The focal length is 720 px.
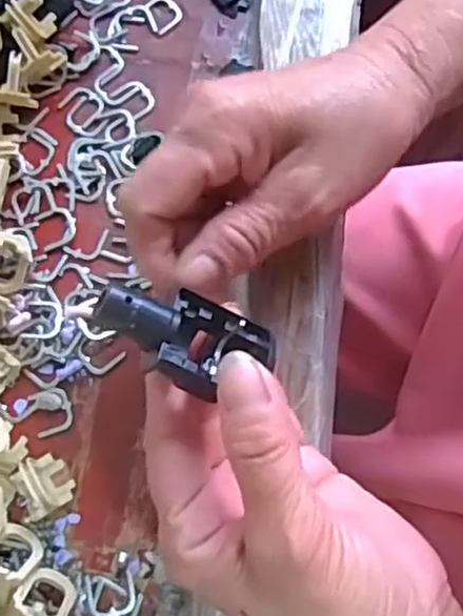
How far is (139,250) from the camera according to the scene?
228 millimetres

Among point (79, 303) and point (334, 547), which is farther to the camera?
point (79, 303)

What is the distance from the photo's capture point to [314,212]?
22.8cm

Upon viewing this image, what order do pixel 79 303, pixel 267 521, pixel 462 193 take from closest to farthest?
1. pixel 267 521
2. pixel 79 303
3. pixel 462 193

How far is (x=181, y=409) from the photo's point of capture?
0.220 meters

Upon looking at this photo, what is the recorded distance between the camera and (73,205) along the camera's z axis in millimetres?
318

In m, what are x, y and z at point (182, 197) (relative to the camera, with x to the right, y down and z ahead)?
(-0.016, -0.034, 0.220)

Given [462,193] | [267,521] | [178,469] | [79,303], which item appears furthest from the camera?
[462,193]

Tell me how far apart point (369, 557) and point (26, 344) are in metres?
0.168

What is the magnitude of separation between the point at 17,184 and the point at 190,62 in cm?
10.1

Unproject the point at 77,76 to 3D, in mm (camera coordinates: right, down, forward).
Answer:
(-74, -111, 335)

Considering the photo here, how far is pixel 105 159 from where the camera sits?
1.059 feet

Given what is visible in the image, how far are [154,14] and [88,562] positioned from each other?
25.2 centimetres

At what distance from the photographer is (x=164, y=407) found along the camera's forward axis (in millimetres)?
219

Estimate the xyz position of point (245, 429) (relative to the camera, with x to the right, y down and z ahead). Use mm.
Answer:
(3, 33, 195)

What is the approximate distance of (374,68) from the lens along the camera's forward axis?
231 mm

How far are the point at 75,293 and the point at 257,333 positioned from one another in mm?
115

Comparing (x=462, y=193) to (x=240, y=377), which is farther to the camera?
(x=462, y=193)

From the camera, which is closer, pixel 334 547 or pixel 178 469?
pixel 334 547

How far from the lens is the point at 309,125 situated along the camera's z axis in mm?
222

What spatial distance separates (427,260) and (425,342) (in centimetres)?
4.6

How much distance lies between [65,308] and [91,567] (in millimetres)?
106

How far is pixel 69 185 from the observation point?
12.59 inches
